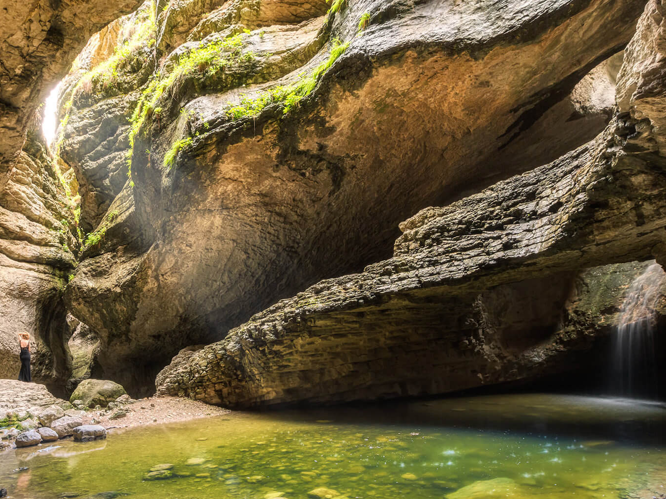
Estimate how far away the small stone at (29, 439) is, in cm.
528.5
